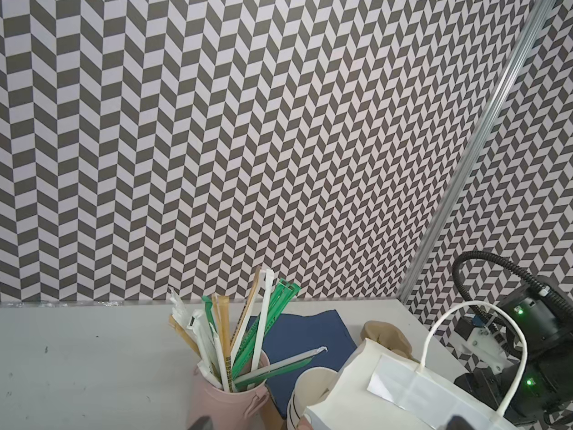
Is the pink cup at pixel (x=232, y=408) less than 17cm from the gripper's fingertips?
no
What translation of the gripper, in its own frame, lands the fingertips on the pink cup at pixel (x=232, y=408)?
left by 10.7cm, then down by 25.6cm, then forward by 20.2cm
